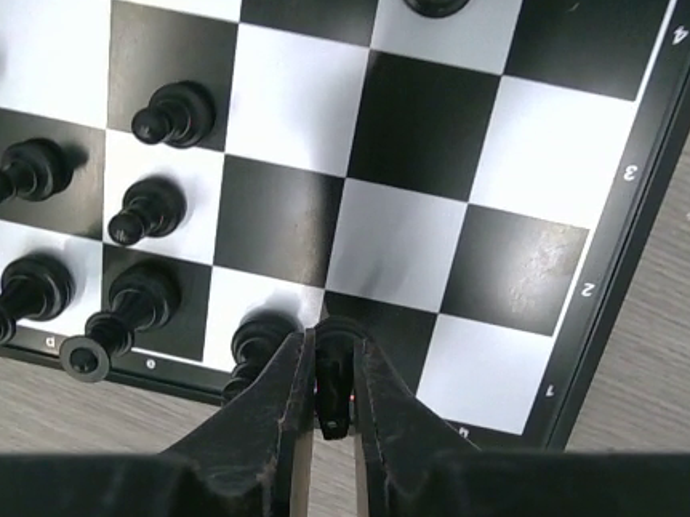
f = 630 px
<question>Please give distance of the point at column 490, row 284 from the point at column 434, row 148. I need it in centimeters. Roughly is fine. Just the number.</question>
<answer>4</answer>
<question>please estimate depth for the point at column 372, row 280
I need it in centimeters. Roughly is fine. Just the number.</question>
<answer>17</answer>
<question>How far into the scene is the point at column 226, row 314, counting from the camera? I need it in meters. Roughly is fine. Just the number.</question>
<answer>0.18</answer>
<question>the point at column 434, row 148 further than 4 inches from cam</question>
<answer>yes</answer>
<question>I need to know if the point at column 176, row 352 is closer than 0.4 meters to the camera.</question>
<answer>yes</answer>
